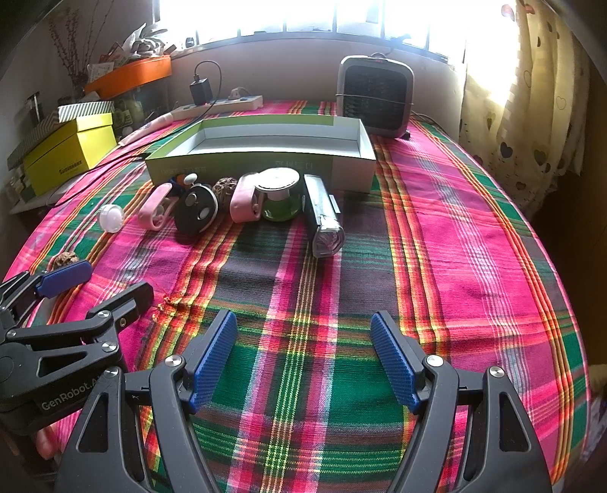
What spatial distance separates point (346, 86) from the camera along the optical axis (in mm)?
281

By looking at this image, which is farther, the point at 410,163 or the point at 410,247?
the point at 410,163

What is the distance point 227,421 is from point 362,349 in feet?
0.253

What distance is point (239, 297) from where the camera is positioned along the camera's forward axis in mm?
133

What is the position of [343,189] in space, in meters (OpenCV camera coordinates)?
(0.038, -0.059, 0.207)

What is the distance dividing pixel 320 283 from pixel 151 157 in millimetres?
233

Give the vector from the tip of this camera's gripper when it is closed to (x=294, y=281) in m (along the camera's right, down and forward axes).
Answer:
(-0.006, -0.020, 0.013)

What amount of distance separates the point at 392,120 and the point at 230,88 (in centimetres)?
52.2

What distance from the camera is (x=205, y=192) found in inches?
6.72

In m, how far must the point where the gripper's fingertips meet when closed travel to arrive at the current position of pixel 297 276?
0.028

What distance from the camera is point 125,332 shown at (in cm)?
11.1

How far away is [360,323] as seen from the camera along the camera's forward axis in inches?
4.82

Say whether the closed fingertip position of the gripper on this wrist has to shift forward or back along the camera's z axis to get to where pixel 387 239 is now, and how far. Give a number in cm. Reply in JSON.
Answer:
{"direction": "forward", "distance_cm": 3.8}

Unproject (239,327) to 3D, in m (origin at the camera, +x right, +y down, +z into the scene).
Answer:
(-0.034, 0.040, 0.120)

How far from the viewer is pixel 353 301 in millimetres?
132

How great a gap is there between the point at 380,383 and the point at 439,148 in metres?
0.393

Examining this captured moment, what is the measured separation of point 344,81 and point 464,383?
0.377 m

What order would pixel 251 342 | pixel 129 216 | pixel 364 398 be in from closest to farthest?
1. pixel 364 398
2. pixel 251 342
3. pixel 129 216

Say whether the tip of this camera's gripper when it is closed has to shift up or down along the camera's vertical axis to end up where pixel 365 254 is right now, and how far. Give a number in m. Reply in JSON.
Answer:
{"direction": "up", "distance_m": 0.036}

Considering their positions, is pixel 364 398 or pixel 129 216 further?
pixel 129 216

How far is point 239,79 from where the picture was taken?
52.8cm

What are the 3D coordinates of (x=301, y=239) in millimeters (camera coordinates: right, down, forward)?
(0, -10, 167)

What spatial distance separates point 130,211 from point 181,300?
14.9 centimetres

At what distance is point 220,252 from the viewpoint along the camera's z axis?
0.157 m

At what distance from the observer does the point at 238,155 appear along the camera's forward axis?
0.193 meters

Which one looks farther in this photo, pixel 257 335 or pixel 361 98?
pixel 361 98

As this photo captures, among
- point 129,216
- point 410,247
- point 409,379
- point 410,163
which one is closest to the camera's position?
point 409,379
